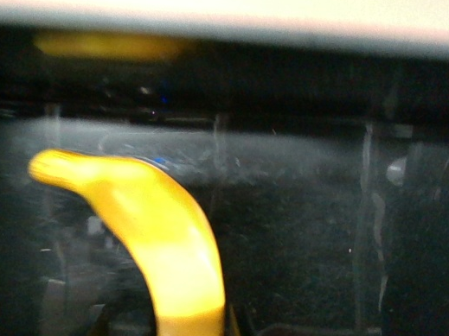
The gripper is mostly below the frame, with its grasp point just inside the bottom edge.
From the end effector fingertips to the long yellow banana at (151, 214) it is 5.5 centimetres.
